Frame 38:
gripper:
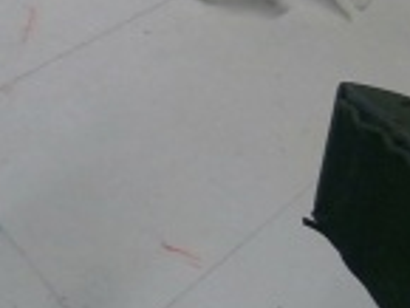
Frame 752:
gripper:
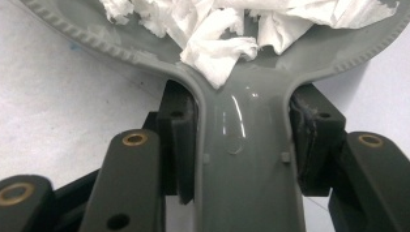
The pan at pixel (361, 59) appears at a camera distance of 9.7cm.
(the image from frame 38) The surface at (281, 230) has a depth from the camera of 20.3cm.
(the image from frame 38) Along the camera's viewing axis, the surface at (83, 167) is 19.0cm out.
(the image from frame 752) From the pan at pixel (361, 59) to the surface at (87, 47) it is 9.0cm.
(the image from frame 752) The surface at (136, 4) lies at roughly 10.4cm from the camera.
